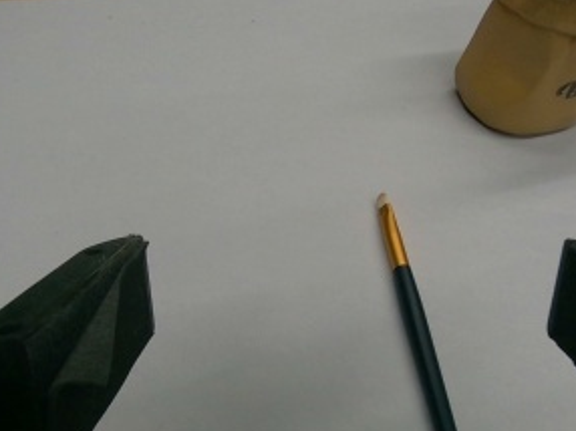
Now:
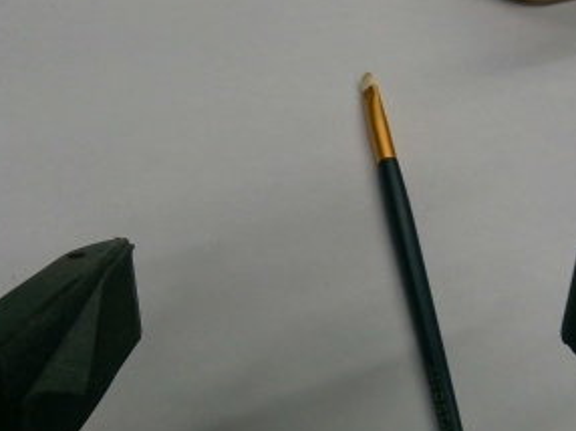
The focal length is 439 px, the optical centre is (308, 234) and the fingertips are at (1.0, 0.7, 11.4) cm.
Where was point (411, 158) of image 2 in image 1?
[422, 267]
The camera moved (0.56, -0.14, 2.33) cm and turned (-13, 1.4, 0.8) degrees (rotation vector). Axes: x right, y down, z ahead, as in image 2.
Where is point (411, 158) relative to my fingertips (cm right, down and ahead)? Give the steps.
Match in image 1: (422, 267)
Lens distortion: small
Without the rotation = (422, 267) rotated by (13, -1.4, -0.8) degrees = (411, 165)
Parallax in y = 165 - 158 = 7 px, too small to triangulate
Depth by eye ≈ 16.2 cm
Right of the camera = (x - centre x) × depth / focal length = (411 - 308) × 16.2 / 439 = 3.8 cm
Down from the camera = (y - centre y) × depth / focal length = (158 - 234) × 16.2 / 439 = -2.8 cm
From the fingertips = (right, down, depth) - fingertips = (3.8, -2.8, 16.2) - (1.0, 0.7, 11.4) = (2.8, -3.5, 4.8) cm
If I closed now, would that point be between the fingertips? no
